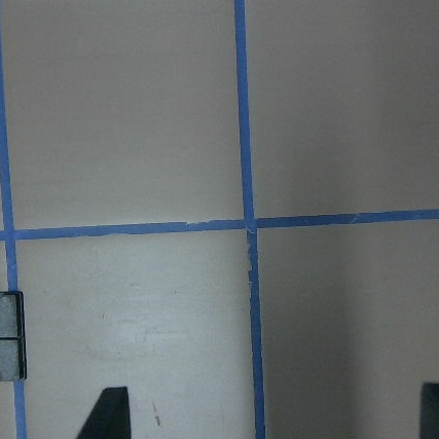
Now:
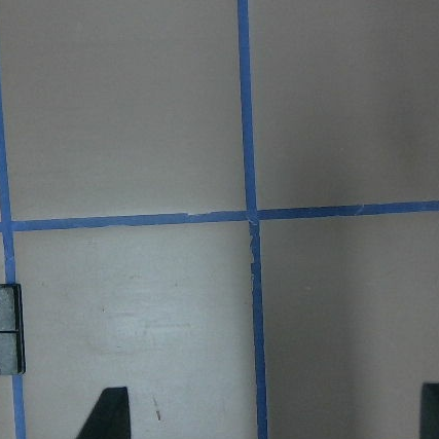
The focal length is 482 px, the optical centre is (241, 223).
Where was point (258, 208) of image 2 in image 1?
[256, 216]
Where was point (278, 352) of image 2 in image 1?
[275, 358]
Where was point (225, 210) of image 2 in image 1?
[223, 218]
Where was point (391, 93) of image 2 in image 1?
[384, 104]
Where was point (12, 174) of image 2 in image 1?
[15, 184]
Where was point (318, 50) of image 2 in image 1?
[313, 63]
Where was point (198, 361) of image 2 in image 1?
[197, 367]
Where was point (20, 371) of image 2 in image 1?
[21, 377]
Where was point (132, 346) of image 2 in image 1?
[132, 353]
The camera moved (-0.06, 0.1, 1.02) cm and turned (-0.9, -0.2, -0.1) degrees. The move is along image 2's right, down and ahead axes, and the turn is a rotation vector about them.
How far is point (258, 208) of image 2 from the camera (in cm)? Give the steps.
Same point in image 1: (256, 216)
Lens distortion: small
With the camera's turn undone = (256, 216) rotated by (0.9, 0.2, 0.1) degrees = (258, 208)
Disparity in x = 258 − 258 = 0 px, too small to triangulate
Depth ≈ 46.2 cm
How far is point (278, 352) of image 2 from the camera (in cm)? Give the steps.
Same point in image 1: (275, 358)
Lens distortion: small
With the camera's turn undone = (275, 358) rotated by (0.9, 0.2, 0.1) degrees = (276, 350)
Disparity in x = 276 − 278 = -2 px, too small to triangulate
Depth ≈ 48.1 cm
